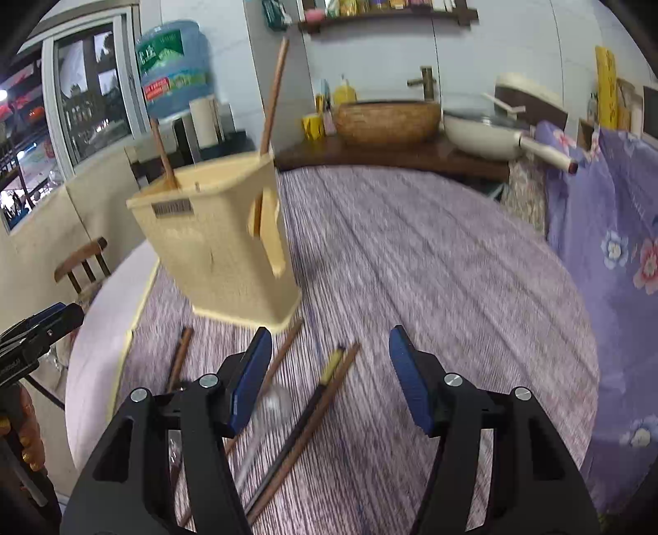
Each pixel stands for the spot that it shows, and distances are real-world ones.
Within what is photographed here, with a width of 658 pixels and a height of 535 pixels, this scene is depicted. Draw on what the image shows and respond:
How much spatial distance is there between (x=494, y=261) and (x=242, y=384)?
311 millimetres

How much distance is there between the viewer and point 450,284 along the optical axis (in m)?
0.256

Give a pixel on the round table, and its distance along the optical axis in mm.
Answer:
(432, 268), 279 mm

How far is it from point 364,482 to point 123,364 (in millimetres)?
292

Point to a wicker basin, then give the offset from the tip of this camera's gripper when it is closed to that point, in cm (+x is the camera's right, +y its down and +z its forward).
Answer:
(386, 119), offset (16.0, -45.0, 49.0)

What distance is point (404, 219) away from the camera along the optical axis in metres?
0.370

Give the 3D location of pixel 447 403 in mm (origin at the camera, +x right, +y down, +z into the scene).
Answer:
(37, 43, 64)

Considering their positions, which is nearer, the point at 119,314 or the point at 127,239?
the point at 119,314

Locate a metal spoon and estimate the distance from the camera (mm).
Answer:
[276, 401], 182 mm

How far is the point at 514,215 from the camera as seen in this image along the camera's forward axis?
0.344 m

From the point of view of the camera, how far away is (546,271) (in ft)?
0.786

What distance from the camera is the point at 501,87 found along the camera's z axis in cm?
56.0

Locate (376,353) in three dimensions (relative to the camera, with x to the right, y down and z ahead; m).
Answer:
(0.041, 0.076, 0.208)

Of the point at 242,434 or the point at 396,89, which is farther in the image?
the point at 396,89

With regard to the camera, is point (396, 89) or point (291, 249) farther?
point (396, 89)

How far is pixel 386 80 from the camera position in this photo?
848 millimetres

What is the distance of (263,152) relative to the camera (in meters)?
0.179

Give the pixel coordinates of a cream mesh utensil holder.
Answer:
(217, 246)

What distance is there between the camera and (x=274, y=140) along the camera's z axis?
84.8cm

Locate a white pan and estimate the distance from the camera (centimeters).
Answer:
(481,131), 50.0 centimeters

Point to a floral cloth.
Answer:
(608, 246)

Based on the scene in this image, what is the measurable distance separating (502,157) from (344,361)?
678mm

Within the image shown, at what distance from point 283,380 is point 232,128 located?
95.6cm
